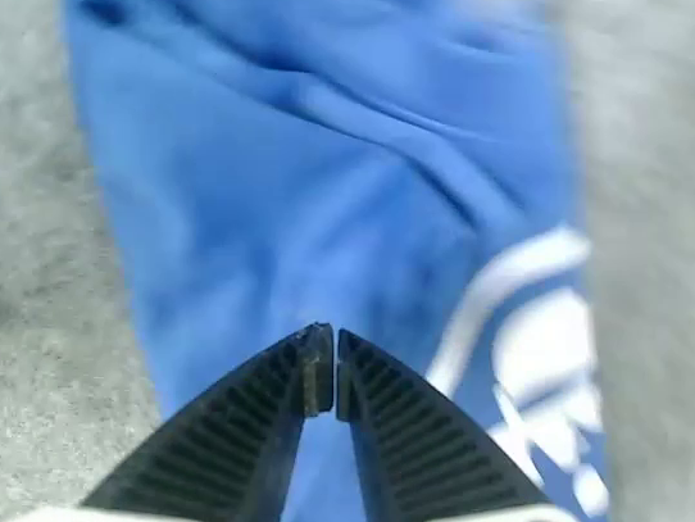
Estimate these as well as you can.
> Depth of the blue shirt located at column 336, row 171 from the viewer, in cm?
Roughly 14.5 cm.
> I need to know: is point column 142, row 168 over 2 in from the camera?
yep
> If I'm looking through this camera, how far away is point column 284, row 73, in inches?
5.4 in or so.
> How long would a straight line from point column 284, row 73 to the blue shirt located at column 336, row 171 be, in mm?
About 26 mm.
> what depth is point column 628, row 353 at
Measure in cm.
It's about 17.4 cm away.
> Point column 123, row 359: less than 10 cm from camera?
nope
